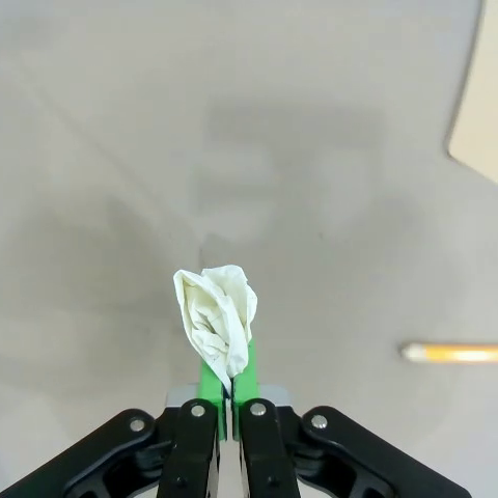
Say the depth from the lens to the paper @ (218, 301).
~4.9 in.
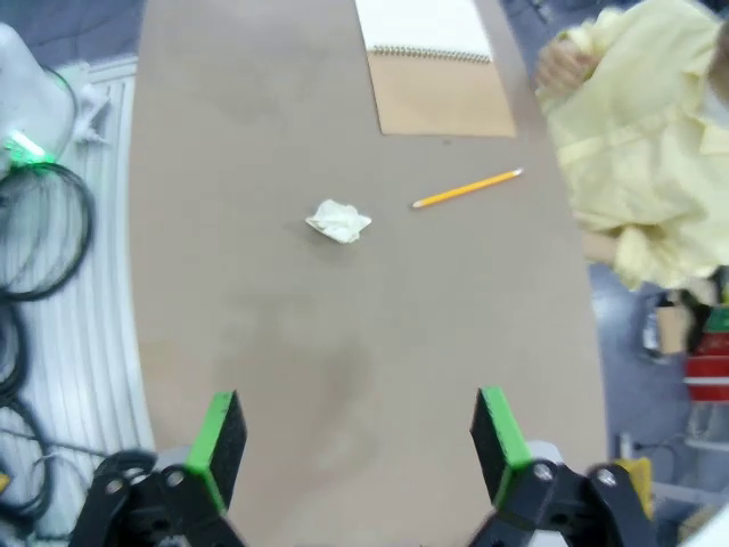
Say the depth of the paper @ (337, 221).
~18.1 in.
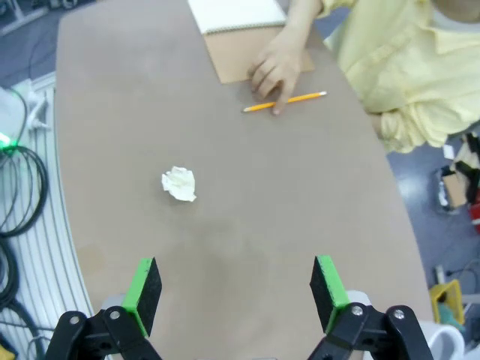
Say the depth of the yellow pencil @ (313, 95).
~19.7 in.
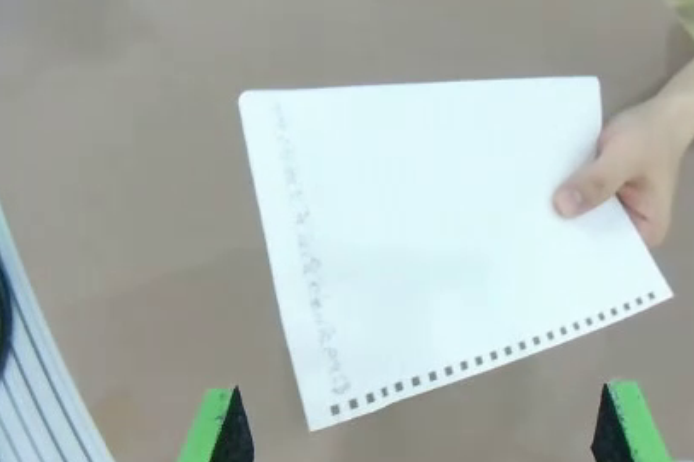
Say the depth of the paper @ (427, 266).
~17.9 in.
